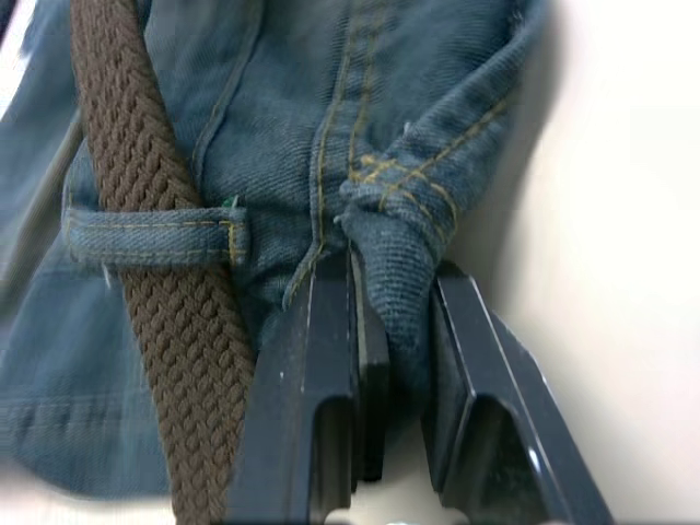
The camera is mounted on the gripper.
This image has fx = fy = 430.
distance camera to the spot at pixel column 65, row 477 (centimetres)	12.3
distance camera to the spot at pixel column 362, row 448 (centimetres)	6.5
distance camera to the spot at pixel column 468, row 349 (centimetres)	6.1
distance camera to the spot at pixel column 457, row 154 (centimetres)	8.0
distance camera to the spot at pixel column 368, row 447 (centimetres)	6.6
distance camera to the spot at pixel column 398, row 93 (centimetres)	10.1
